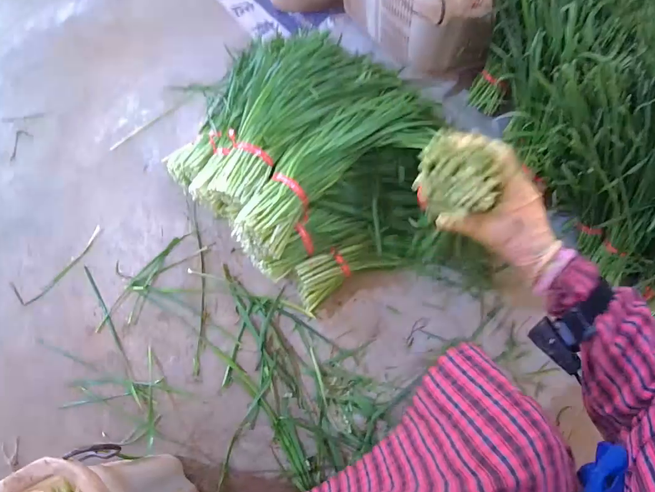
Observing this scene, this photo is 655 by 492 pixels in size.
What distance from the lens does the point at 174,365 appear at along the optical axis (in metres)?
0.71

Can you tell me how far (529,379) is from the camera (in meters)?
0.68

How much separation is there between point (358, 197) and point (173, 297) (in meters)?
0.43

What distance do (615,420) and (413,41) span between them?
2.849 ft

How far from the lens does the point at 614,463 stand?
0.24 m

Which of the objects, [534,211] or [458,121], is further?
[458,121]

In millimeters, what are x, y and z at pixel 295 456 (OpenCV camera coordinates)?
(-60, 391, 638)

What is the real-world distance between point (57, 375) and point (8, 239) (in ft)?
1.38

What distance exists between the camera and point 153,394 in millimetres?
694

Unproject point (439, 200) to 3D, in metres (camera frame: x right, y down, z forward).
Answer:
(0.108, -0.045, 0.358)

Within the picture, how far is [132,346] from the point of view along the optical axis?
2.391 feet

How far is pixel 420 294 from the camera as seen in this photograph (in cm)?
74.1

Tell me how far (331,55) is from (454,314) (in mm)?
589

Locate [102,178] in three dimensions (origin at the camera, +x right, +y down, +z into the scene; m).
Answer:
(-0.579, -0.186, 0.860)

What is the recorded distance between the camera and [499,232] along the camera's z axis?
35.1cm

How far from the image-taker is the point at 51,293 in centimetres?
78.5

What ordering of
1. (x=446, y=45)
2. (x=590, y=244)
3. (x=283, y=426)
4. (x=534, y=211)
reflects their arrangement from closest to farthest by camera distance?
(x=534, y=211) < (x=283, y=426) < (x=590, y=244) < (x=446, y=45)

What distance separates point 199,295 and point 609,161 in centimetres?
83.3

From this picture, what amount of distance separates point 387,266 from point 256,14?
2.955 ft

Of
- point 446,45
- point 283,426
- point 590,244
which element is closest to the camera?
point 283,426

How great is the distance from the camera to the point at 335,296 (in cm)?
75.3

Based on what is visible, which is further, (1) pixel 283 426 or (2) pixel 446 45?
(2) pixel 446 45
